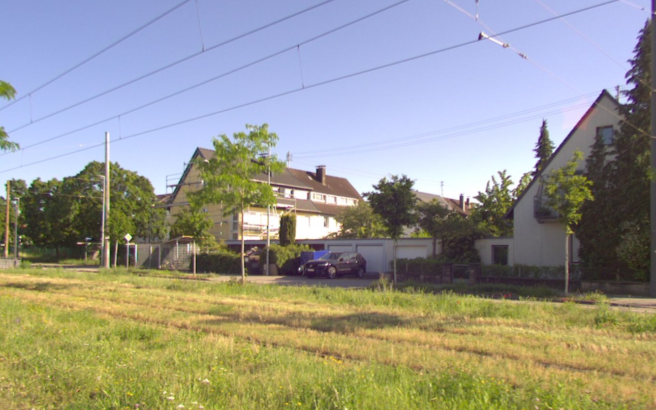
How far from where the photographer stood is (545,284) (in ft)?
71.1

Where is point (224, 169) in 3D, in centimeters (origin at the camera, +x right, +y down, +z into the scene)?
(-399, -130, 1975)

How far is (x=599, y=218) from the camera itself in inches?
819

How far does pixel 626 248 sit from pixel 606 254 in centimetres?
95

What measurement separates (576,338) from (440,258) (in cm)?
2147

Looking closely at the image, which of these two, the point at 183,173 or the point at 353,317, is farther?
the point at 183,173

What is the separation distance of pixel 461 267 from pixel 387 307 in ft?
39.7

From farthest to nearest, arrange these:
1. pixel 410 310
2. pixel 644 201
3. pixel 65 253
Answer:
pixel 65 253, pixel 644 201, pixel 410 310

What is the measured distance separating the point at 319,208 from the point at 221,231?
13.7 metres

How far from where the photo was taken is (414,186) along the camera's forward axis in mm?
22807

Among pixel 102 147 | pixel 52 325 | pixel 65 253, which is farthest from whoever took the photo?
pixel 65 253

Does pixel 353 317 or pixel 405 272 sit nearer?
pixel 353 317

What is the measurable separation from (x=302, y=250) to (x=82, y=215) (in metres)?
40.8

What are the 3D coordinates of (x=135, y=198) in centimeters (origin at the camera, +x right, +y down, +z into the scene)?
(-2385, -76, 6299)

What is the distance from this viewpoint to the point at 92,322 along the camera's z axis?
9.23 m

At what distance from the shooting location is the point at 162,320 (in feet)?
33.7

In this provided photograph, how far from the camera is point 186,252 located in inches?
1563

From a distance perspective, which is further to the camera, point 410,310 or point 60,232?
point 60,232

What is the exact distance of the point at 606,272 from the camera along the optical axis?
2046 centimetres

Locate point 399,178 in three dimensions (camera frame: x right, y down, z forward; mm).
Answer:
(3177, -1151, 22666)

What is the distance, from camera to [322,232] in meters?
57.6

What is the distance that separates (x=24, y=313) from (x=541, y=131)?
4784cm

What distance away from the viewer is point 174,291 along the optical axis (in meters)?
18.4
